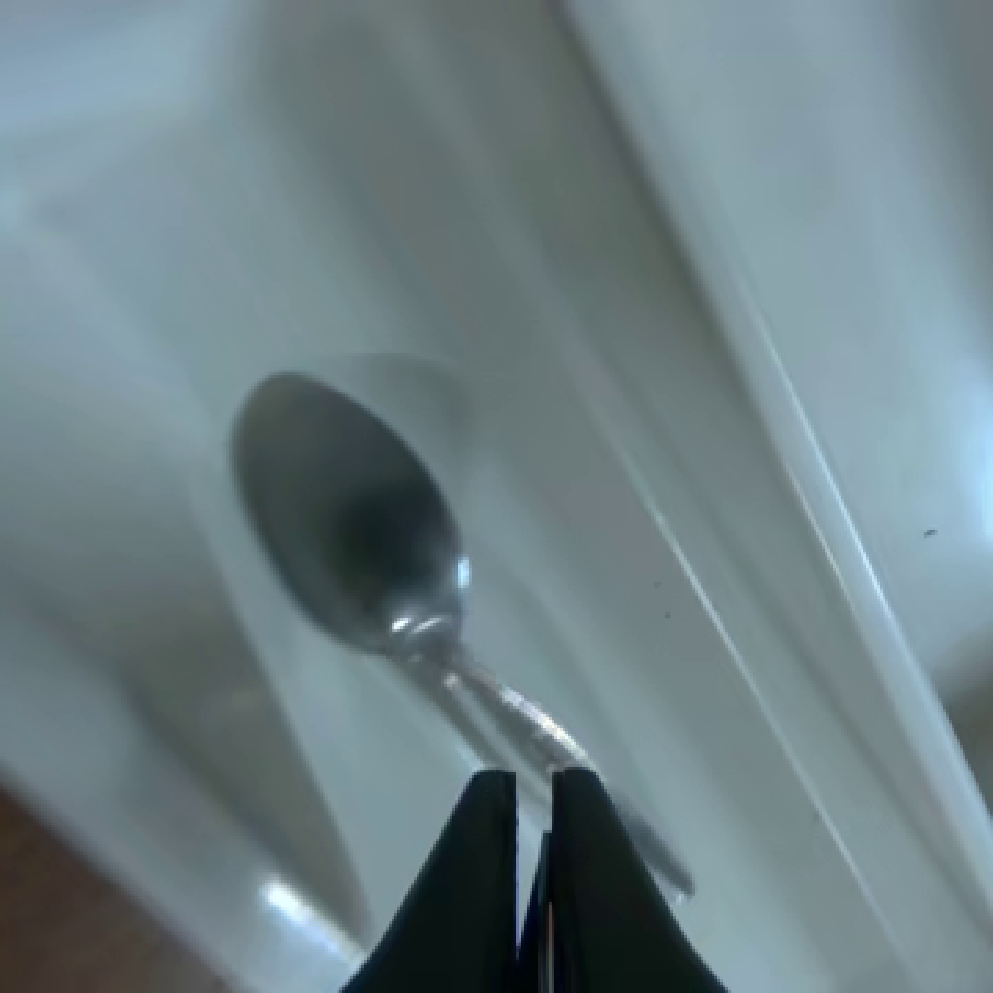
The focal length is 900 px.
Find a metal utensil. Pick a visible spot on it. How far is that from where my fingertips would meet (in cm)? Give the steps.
Where the fingertips would meet: pixel (535, 816), depth ≈ 9.5 cm
Metal utensil: pixel (348, 506), depth ≈ 13.9 cm
Forward = object depth - fingertip depth = 13.9 - 9.5 = 4.4 cm
Right of the fingertips ≈ -2.9 cm
Down from the fingertips ≈ -3.3 cm
Straight-line distance = sqrt(forward^2 + right^2 + down^2) = sqrt(4.4^2 + (-2.9)^2 + (-3.3)^2) = 6.2 cm
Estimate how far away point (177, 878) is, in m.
0.165
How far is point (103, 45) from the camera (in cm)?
11.1
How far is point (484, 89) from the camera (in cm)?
12.1
